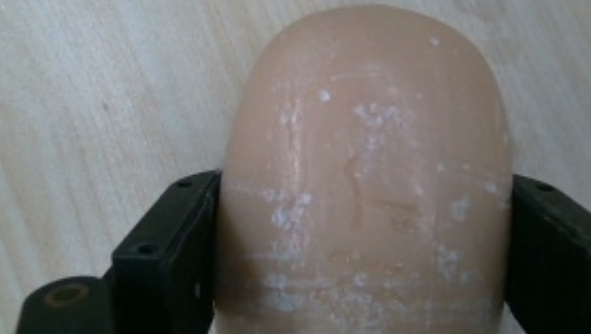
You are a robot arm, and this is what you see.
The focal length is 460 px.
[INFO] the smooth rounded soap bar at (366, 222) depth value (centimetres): 7.2
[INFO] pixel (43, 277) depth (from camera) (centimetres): 11.5
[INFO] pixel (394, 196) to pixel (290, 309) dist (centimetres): 2.4
